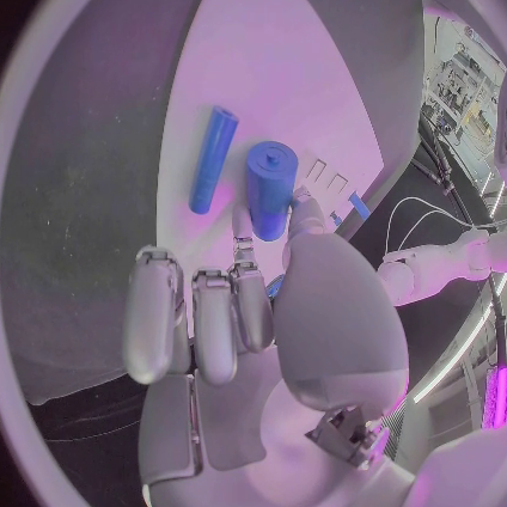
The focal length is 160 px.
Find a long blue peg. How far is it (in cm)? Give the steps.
Pixel: (212, 159)
Edge pixels: (193, 211), (227, 111)
Apparent size = sqrt((227 - 193)**2 + (211 - 111)**2) = 106 px
Real size ~ 4.8 cm
Depth = focal length * real size / apparent size = 160 * 4.8 / 106 = 7.2 cm
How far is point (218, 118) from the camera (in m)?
0.062
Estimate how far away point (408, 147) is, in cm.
35.1
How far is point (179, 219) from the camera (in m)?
0.099
